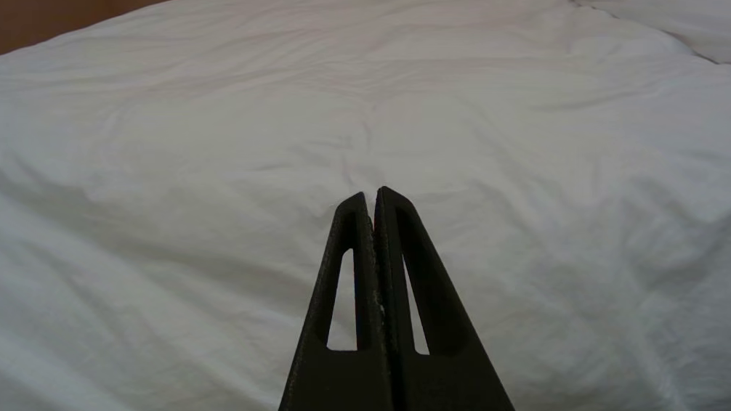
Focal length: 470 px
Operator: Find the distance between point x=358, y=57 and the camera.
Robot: 69.2 centimeters.
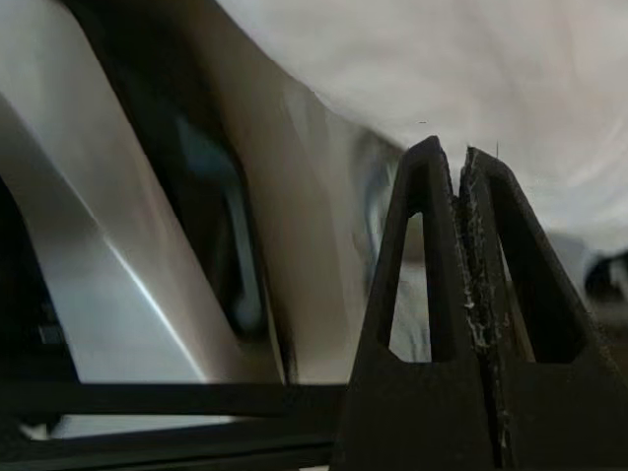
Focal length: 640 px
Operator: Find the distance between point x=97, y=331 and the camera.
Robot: 48.9 centimeters.
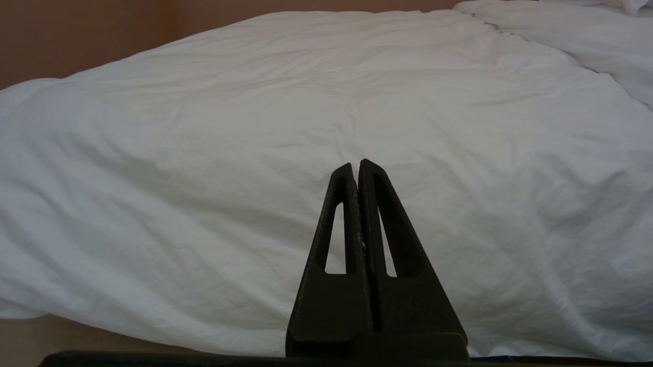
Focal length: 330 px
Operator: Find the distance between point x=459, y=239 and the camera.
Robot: 43.0 centimeters.
